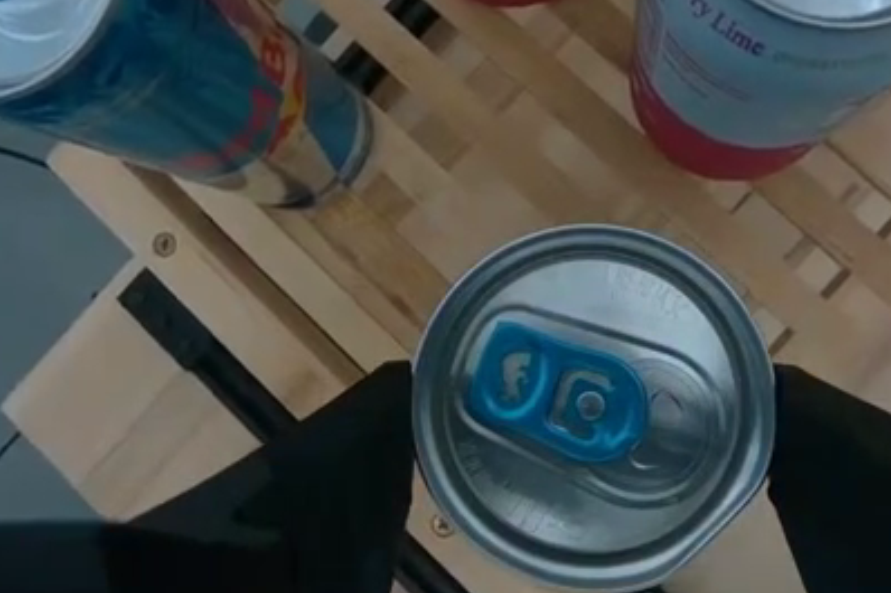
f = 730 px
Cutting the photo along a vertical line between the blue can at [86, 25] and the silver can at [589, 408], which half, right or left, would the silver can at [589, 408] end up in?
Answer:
Right
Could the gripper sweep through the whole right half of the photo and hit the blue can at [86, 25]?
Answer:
No
